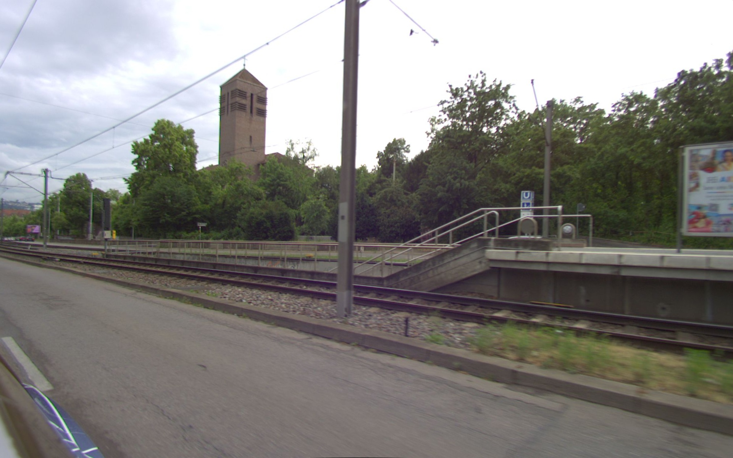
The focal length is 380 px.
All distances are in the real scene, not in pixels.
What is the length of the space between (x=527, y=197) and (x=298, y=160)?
121ft

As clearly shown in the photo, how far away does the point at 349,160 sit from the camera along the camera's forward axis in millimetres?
6684

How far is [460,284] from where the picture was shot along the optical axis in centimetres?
932

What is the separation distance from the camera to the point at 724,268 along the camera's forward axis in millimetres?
5948

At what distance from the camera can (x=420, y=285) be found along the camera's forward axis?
31.7 feet

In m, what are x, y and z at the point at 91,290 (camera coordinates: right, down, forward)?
(-7.70, 1.74, 10.87)

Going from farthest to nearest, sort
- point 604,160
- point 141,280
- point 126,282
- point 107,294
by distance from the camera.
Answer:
point 604,160 → point 141,280 → point 126,282 → point 107,294

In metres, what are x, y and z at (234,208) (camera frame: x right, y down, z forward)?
(-18.52, -2.74, 56.04)

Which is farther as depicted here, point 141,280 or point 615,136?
point 615,136

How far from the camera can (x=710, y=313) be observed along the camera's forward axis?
6493 mm

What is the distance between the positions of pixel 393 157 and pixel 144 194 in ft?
108

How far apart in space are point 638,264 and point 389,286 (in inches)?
217

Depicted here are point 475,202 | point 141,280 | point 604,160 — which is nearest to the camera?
point 141,280

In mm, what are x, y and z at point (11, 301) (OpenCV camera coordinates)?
(-8279, 1699, 9023)

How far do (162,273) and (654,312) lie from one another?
53.5 ft

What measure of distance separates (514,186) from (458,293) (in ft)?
85.3

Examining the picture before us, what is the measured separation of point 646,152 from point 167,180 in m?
55.2

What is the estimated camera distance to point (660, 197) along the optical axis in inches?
1256

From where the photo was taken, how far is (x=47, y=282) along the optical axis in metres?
12.7

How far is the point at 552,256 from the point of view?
7.48m

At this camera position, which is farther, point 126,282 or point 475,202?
point 475,202

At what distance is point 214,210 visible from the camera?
55272 mm

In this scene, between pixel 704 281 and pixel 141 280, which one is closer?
pixel 704 281
